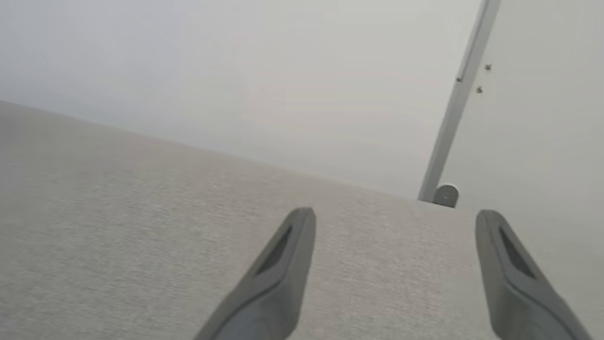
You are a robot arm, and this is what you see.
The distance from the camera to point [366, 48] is 53.2 cm.
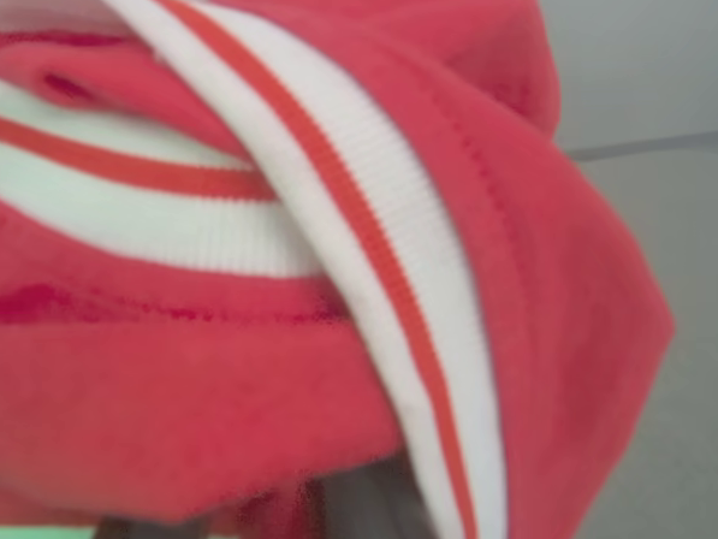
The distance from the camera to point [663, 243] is 54.3 cm.
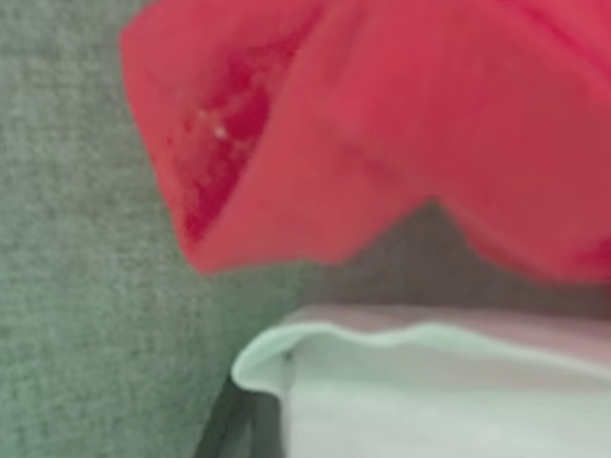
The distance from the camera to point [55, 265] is 7.9 cm.
